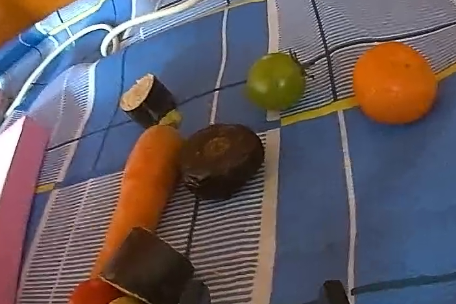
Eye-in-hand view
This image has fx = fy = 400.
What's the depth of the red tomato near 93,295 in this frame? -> 16.8 cm
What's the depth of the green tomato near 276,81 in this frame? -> 20.8 cm
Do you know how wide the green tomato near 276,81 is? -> 3.2 cm
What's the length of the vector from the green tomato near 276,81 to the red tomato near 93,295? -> 14.2 cm
